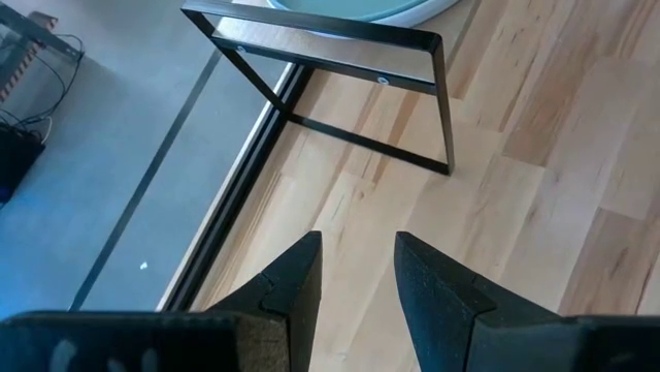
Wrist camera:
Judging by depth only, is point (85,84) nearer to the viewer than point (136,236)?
Nope.
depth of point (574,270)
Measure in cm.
26
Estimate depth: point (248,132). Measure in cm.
154
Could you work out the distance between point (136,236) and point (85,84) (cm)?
127
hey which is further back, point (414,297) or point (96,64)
point (96,64)
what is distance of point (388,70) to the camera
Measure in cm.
20
